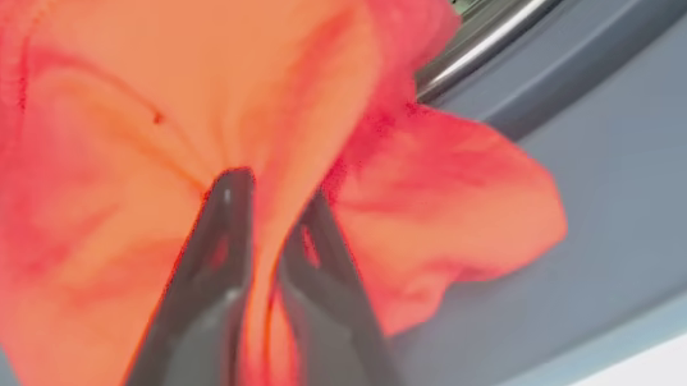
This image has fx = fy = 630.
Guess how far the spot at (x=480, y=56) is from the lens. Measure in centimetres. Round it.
Close to 21 centimetres.
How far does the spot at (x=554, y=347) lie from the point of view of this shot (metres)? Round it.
About 0.15 metres from the camera.
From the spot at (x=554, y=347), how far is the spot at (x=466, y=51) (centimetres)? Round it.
Roughly 10 centimetres in a straight line.
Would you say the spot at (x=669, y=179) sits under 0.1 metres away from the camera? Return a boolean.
false
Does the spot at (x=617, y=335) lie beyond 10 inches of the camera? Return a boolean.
false
